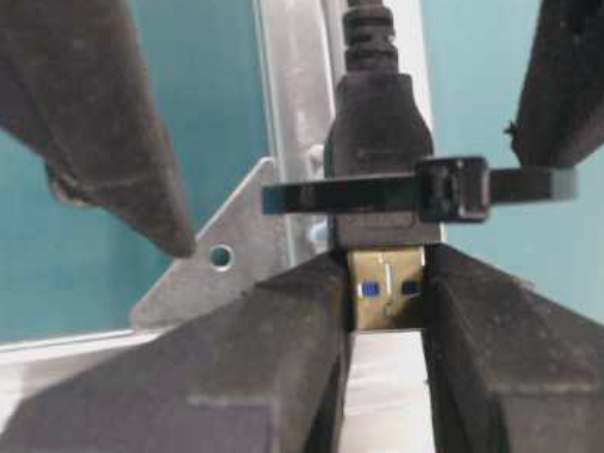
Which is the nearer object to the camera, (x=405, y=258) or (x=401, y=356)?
(x=405, y=258)

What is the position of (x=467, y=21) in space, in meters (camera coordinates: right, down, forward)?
(0.036, -0.044, 0.213)

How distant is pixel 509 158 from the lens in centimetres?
21.4

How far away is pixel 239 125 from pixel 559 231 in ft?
0.239

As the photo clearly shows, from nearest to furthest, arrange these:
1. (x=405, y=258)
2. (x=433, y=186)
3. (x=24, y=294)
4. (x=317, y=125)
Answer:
(x=433, y=186)
(x=405, y=258)
(x=317, y=125)
(x=24, y=294)

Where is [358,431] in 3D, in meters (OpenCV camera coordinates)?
(0.010, 0.037, 0.180)

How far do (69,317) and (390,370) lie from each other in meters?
0.069

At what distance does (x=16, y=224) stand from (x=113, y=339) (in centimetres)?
6.8

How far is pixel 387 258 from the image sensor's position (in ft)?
0.416

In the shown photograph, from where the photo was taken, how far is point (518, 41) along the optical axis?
8.44 inches

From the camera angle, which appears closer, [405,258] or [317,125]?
[405,258]

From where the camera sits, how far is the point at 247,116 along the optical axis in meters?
0.207

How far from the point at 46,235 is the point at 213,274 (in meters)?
0.041

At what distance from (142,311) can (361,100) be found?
51 mm

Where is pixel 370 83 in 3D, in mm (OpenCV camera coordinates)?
(9, -19, 134)

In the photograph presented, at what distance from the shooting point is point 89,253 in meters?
0.203

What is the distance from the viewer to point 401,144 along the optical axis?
5.11 inches

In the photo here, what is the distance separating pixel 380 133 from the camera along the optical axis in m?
0.130

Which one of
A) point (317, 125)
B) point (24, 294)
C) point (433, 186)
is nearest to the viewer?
point (433, 186)

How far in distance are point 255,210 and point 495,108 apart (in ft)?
0.206

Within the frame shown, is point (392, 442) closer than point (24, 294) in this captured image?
Yes

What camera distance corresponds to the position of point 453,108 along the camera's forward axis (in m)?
0.212

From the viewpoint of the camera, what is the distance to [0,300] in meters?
0.201
